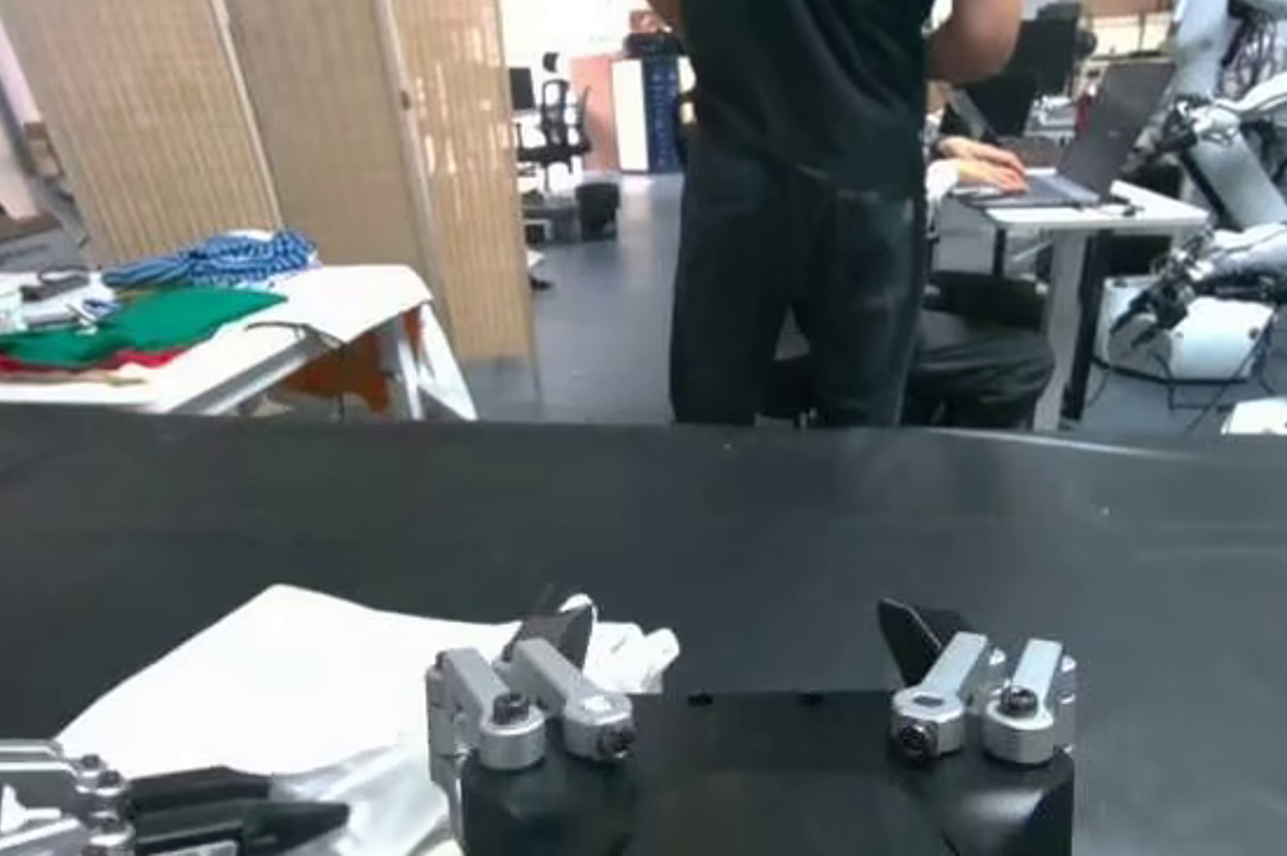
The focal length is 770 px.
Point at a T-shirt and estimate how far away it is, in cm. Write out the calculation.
Position in the image: (808, 61)
Edges: (698, 95), (923, 95)
Size in pixels = 923 - 698 = 225 px
Physical size: about 29.9 cm
Depth = focal length * physical size / size in pixels = 770 * 29.9 / 225 = 102.3 cm
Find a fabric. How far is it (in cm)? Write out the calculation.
Position in the image: (803, 246)
Edges: (677, 273), (921, 297)
Size in pixels = sqrt((921 - 677)^2 + (297 - 273)^2) = 245 px
Physical size: about 36.2 cm
Depth = focal length * physical size / size in pixels = 770 * 36.2 / 245 = 113.8 cm
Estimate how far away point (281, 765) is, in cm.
35.2
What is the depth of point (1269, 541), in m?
0.494
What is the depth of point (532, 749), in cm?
15.0
